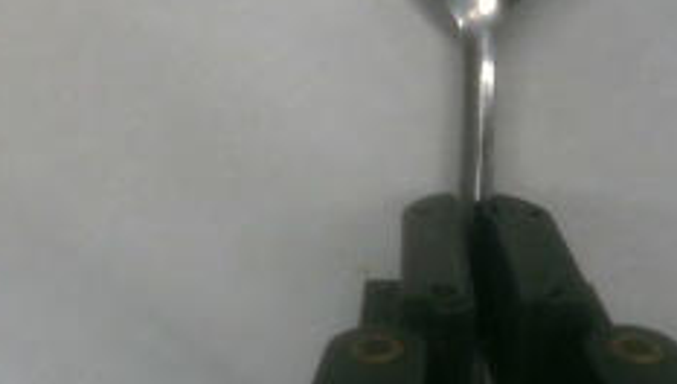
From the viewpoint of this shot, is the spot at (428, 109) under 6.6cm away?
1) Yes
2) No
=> 2
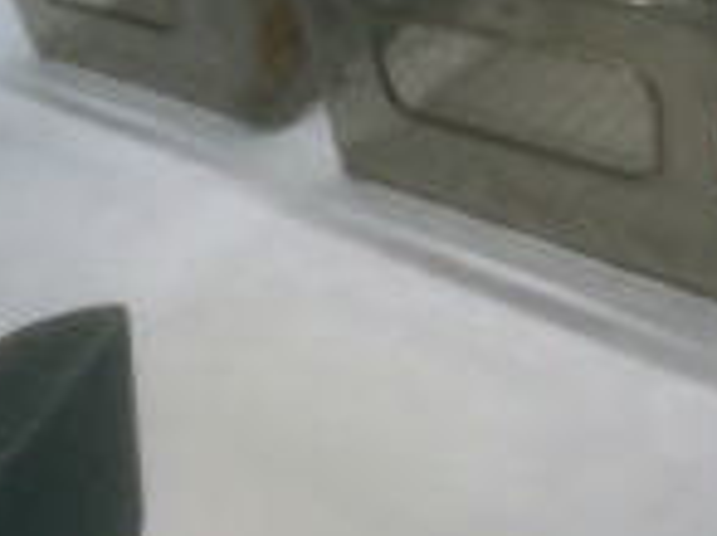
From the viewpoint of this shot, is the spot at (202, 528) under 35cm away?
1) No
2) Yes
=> 2
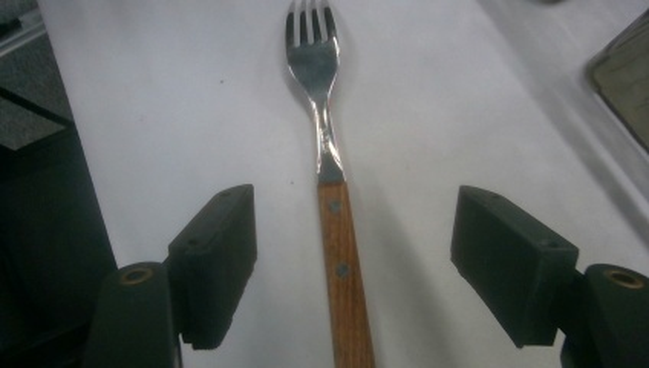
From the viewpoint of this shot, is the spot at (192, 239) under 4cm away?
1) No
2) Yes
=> 1
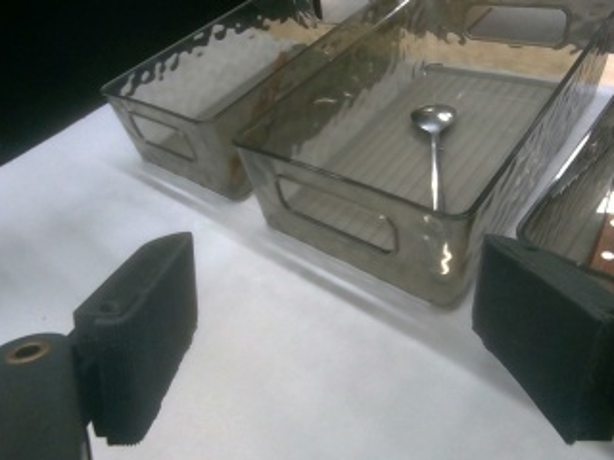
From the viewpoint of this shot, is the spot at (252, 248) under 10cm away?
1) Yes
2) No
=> 2
